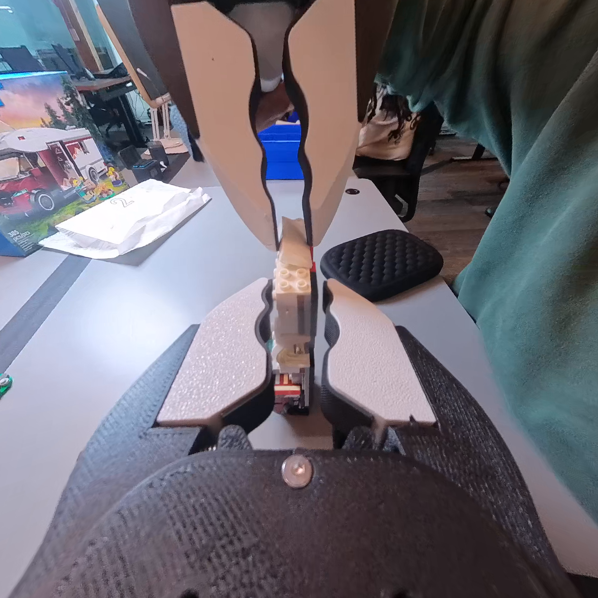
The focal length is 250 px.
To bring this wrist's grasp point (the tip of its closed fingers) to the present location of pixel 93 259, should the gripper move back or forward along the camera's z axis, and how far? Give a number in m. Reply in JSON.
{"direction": "forward", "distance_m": 0.285}

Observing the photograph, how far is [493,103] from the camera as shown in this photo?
0.255m

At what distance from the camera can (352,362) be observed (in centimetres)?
7.9

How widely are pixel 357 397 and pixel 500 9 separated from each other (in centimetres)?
35.0

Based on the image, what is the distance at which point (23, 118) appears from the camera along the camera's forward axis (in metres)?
0.407

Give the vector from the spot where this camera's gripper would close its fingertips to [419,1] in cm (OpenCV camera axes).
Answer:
(9.7, -22.9, 5.6)

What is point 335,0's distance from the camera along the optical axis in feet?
0.304

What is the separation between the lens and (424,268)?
1.207ft

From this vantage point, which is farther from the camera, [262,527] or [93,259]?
[93,259]

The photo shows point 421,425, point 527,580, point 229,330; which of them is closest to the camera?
point 527,580

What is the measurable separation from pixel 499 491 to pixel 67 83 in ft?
2.443

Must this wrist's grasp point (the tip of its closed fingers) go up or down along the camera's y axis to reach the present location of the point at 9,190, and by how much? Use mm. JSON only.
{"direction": "up", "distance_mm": 166}

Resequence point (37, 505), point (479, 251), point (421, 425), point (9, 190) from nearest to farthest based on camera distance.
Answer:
point (421, 425) → point (37, 505) → point (479, 251) → point (9, 190)

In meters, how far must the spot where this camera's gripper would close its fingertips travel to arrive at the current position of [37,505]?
0.277

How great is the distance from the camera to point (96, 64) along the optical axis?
377.5 cm

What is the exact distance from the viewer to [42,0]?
3284 mm

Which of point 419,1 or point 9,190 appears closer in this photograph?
point 419,1

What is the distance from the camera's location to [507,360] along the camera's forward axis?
0.800 ft

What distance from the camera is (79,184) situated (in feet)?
1.629

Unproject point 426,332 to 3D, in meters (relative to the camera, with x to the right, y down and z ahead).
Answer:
(0.159, 0.042, 0.312)

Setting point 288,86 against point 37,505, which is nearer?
point 288,86

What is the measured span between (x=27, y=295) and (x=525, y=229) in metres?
0.640

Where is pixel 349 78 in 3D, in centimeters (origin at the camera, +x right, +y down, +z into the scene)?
(2.0, -8.8, 10.1)

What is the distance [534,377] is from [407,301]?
0.512 feet

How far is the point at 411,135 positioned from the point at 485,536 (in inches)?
47.81

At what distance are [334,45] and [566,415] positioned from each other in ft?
0.940

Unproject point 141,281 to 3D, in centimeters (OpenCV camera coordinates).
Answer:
(-24.3, -2.8, 38.9)
